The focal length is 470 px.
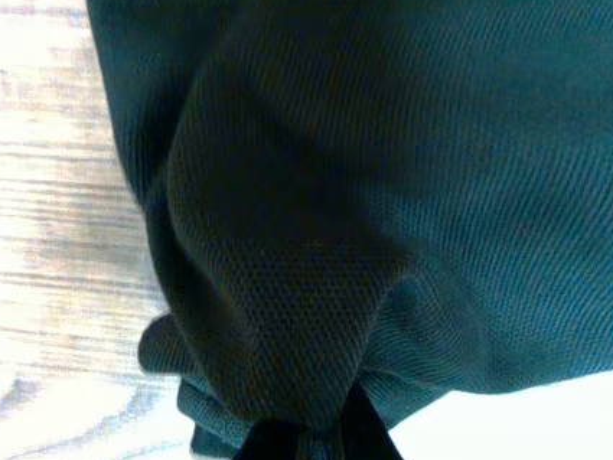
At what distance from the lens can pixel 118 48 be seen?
8.3cm

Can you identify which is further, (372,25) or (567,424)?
(567,424)

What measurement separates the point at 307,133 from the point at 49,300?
0.072 meters

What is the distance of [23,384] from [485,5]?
0.133 m

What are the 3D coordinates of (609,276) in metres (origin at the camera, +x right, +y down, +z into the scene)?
(0.056, 0.009, 0.084)

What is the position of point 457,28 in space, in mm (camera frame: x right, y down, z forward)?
(25, -33, 76)

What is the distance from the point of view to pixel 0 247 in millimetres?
104

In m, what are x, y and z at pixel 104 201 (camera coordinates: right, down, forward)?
(-0.041, -0.006, 0.097)

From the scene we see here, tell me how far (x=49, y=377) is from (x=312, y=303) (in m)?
0.080

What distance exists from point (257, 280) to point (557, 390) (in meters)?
0.079

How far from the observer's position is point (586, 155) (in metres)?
0.078

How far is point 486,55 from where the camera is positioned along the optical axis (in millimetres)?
77

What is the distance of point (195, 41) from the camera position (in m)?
0.082

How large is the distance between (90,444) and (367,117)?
0.368 ft

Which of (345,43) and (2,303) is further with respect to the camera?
(2,303)

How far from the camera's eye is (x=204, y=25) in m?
0.081

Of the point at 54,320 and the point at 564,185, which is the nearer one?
the point at 564,185

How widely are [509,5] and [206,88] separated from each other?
0.173 feet

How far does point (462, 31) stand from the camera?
76 millimetres

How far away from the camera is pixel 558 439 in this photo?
4.46 inches

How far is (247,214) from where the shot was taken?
3.20 inches
